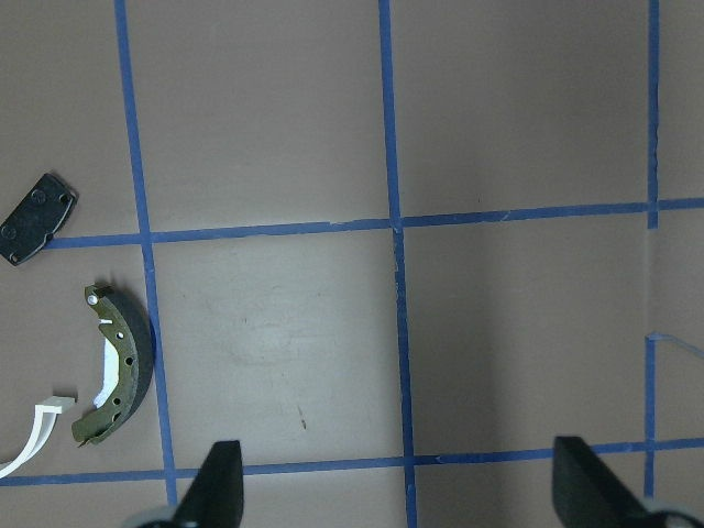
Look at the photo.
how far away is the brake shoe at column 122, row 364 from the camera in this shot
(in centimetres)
47.7
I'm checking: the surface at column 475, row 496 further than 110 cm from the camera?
no
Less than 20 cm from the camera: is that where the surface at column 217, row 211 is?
no
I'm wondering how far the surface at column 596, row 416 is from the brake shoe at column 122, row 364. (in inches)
18.1
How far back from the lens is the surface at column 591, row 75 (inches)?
18.3
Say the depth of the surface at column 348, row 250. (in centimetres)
48.6
